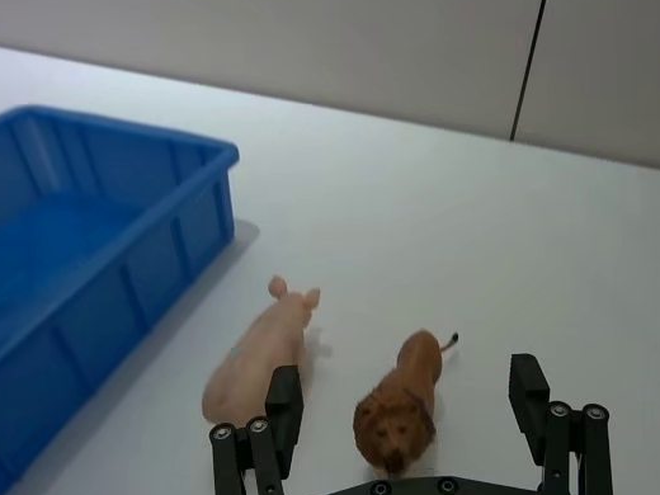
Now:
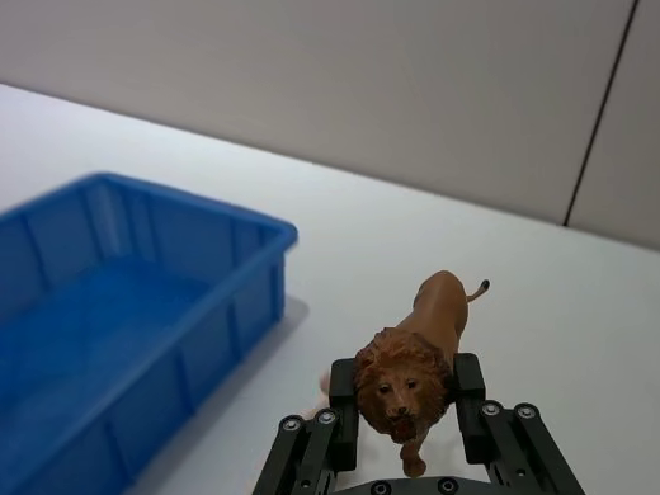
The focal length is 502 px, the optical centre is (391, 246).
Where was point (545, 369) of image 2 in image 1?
[489, 269]
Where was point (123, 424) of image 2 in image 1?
[75, 334]
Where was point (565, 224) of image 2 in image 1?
[511, 138]
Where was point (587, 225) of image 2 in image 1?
[532, 138]
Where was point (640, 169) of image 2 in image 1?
[578, 78]
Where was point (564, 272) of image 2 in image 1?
[508, 182]
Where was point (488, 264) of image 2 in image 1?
[434, 179]
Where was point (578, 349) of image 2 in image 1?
[520, 249]
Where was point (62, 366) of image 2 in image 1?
[10, 298]
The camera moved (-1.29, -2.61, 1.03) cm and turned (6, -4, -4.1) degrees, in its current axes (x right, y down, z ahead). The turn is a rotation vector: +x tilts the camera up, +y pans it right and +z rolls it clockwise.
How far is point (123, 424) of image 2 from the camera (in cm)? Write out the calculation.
In image 1: (75, 334)
Lens distortion: small
Corrected for the turn = (75, 334) rotated by (-6, 4, 4.1) degrees = (109, 363)
Parallax in y = 363 − 424 = -61 px
Pixels from centre = 363 − 246 = 117 px
Depth = (focal length × move down − pixels from centre × move ahead) / parallax = (502 × (-2.61) − 117 × 1.03) / (-61) = (-1310.22 − 120.51) / (-61) = -1430.73 / (-61) = 23.5 cm
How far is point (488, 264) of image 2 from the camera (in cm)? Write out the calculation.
In image 1: (434, 179)
Lens distortion: small
Corrected for the turn = (434, 179) rotated by (-6, 4, 4.1) degrees = (472, 236)
Parallax in y = 236 − 264 = -28 px
Pixels from centre = 236 − 246 = -10 px
Depth = (focal length × move down − pixels from centre × move ahead) / parallax = (502 × (-2.61) − (-10) × 1.03) / (-28) = (-1310.22 − (-10.3)) / (-28) = -1299.92 / (-28) = 46.4 cm
